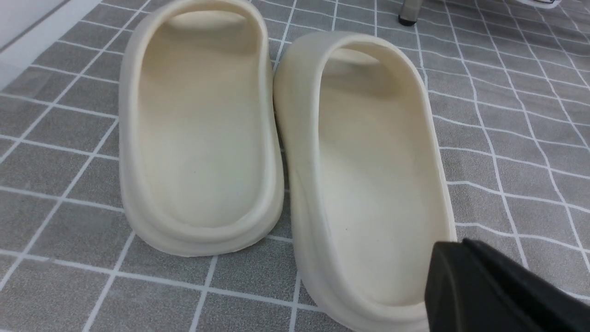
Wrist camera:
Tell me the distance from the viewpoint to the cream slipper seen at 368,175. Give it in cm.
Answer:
27.1 centimetres
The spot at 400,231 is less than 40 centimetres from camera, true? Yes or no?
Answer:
yes
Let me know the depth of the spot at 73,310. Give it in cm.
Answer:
20.1 centimetres
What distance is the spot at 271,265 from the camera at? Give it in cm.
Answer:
23.5 centimetres
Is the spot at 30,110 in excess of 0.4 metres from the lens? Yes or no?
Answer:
no
